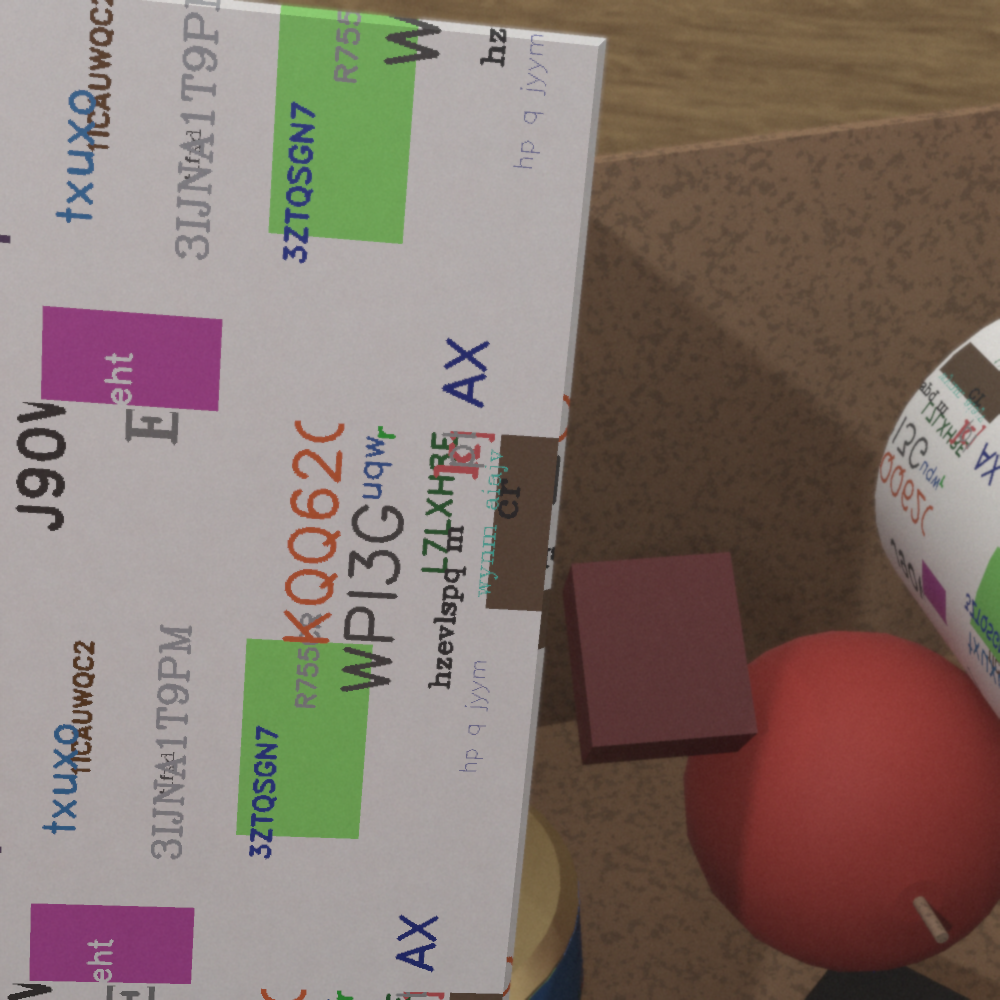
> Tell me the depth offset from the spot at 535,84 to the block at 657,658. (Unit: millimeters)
157 millimeters.
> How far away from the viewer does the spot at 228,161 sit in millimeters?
132 millimeters.
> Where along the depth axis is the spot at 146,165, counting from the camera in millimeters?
131 millimeters.
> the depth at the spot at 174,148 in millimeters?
131 millimeters.
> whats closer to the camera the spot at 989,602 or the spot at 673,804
The spot at 989,602.
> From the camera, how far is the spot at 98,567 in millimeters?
140 millimeters.
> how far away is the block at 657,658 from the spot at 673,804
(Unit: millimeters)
134 millimeters.
